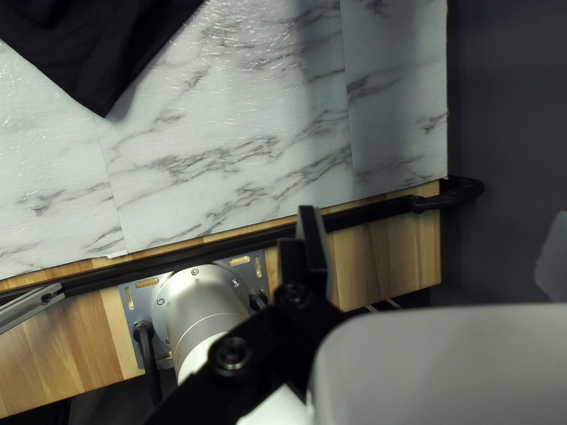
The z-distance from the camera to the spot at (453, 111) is 644 millimeters.
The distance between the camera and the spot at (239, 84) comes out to 485 millimeters.
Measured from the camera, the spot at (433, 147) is 603 millimeters away.
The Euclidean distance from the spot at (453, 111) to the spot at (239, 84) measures 347 millimeters.
